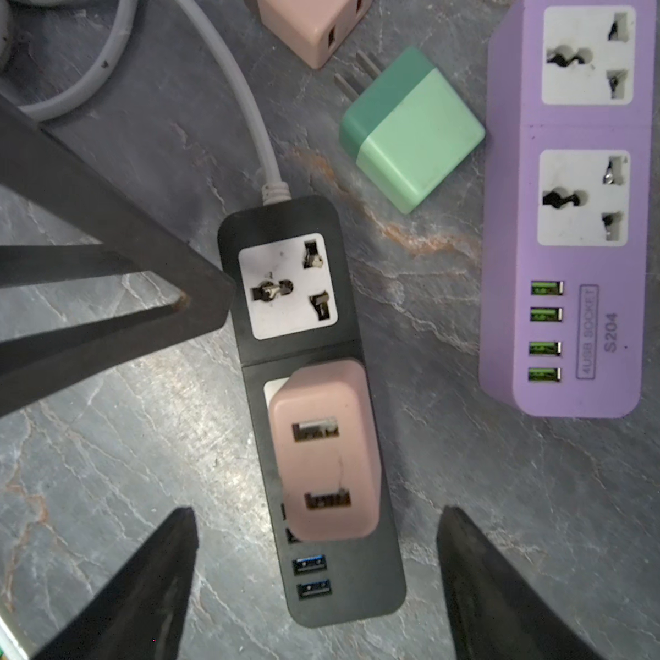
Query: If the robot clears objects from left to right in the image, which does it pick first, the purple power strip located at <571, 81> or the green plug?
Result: the green plug
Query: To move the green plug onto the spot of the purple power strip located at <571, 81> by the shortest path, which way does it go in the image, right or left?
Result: right
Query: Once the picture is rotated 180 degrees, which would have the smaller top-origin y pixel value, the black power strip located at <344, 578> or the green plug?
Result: the black power strip
